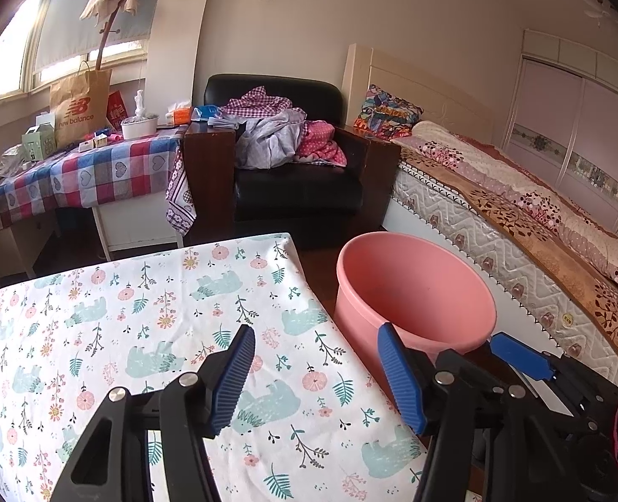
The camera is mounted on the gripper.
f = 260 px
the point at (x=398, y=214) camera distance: 121.0 centimetres
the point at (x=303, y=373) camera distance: 22.5 centimetres
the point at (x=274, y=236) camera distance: 38.7 centimetres
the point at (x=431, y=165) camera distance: 108.2 centimetres
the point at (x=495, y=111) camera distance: 194.5 centimetres
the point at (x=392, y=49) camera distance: 134.0 centimetres
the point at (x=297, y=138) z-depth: 105.6 centimetres
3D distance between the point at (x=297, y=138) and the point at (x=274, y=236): 81.7 centimetres
